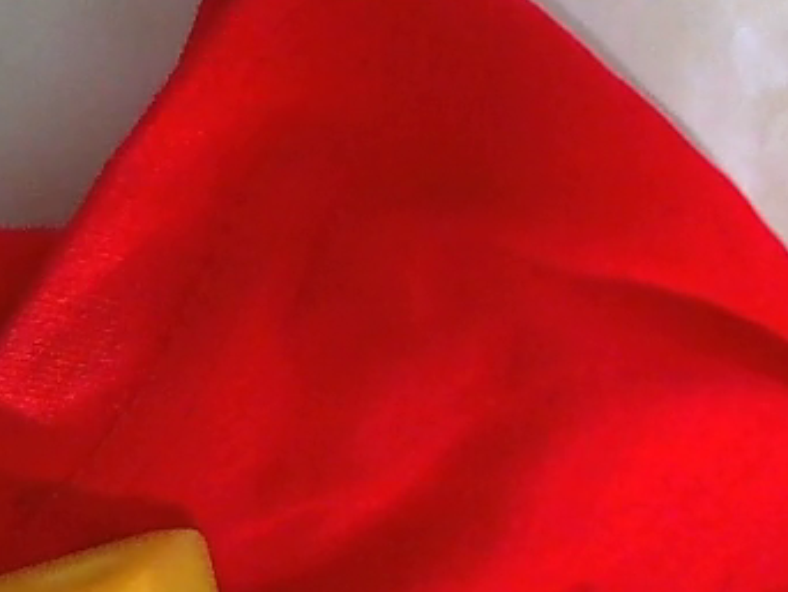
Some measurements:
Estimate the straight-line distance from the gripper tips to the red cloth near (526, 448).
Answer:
2.8 centimetres
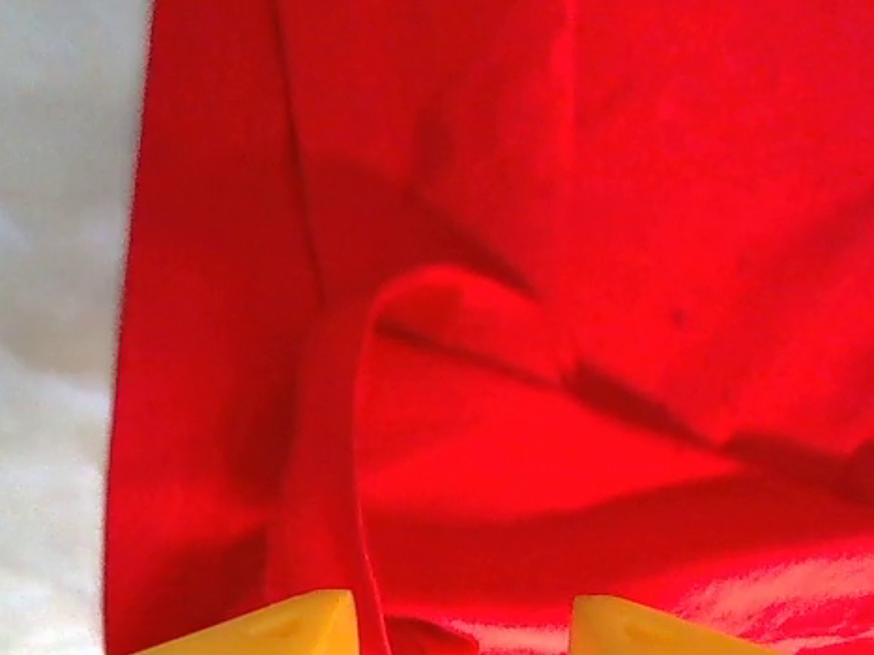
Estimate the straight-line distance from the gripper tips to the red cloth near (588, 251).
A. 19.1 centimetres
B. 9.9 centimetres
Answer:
B
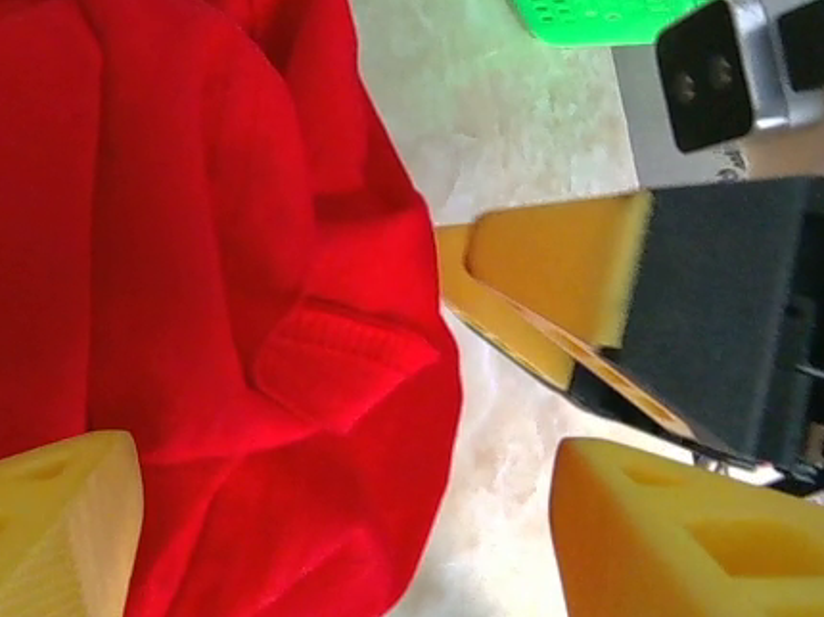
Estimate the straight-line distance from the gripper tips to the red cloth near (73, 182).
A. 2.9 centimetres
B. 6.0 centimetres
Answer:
B
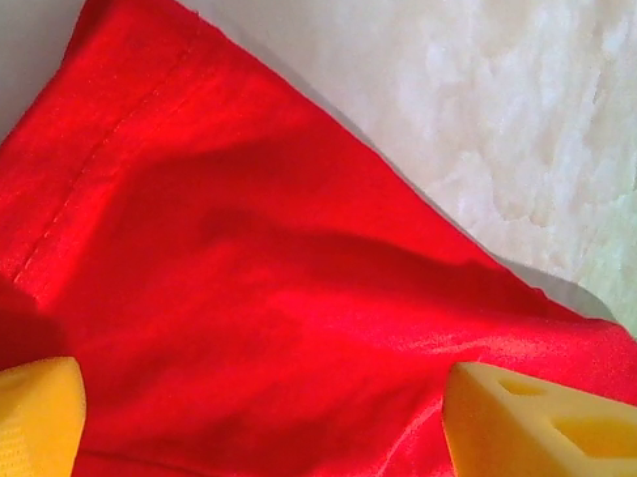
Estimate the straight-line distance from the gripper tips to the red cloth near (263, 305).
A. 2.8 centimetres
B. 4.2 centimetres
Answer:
A
